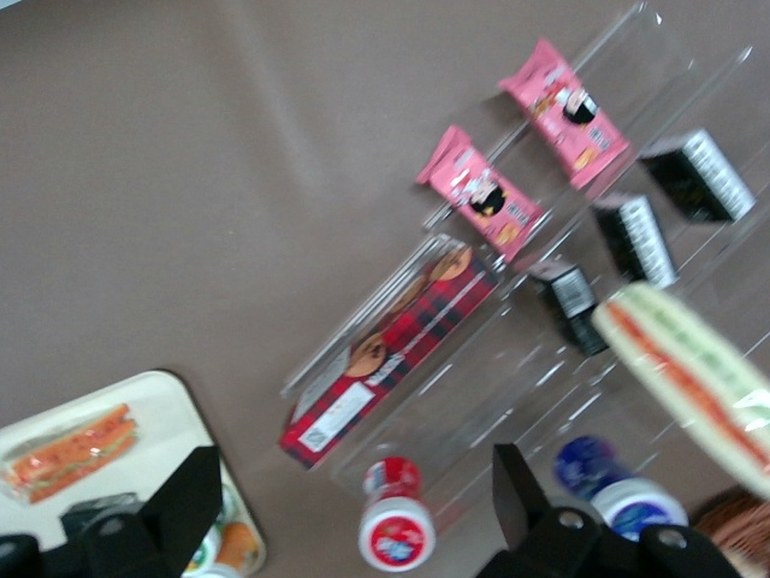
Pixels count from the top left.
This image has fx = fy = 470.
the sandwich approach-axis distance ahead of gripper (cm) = 14
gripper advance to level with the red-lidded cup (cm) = 18
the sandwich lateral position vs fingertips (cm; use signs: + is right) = +20
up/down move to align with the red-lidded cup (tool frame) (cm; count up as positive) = -15
